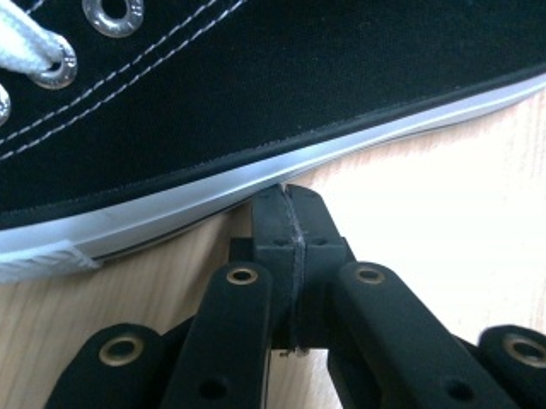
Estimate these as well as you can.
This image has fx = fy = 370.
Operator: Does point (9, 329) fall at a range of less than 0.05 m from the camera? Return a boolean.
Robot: False
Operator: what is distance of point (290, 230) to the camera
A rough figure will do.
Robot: 0.08 m
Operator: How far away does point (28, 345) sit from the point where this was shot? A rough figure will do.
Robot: 0.10 m
